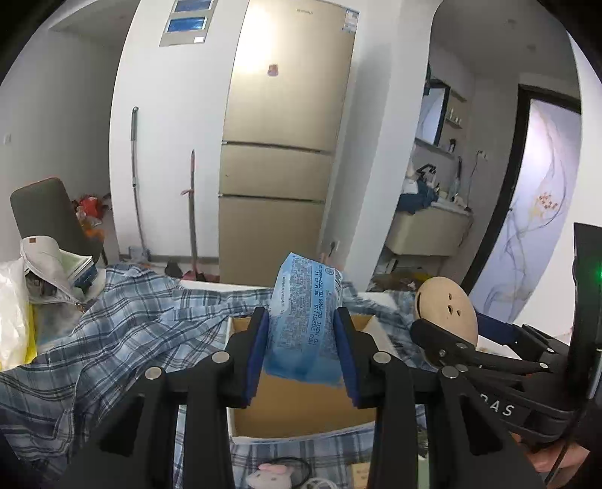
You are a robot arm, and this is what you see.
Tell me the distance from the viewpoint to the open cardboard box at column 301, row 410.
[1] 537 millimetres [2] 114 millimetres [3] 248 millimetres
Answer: 3
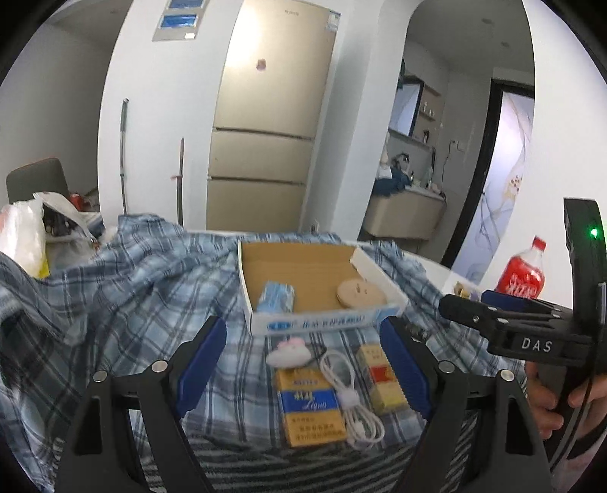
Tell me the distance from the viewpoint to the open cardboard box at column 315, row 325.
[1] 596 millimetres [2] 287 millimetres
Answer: 2
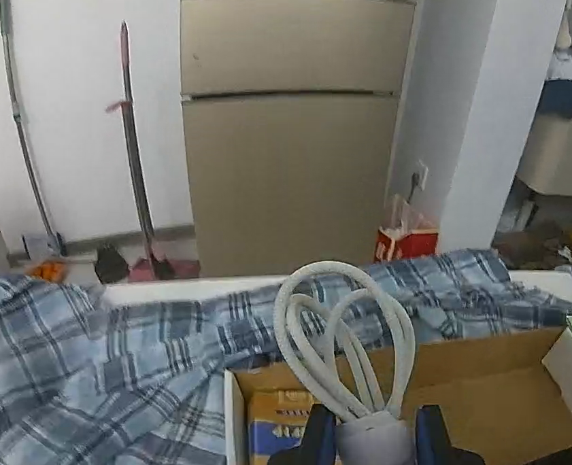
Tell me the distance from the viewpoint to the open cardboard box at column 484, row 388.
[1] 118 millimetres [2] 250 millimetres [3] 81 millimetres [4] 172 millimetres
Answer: 2
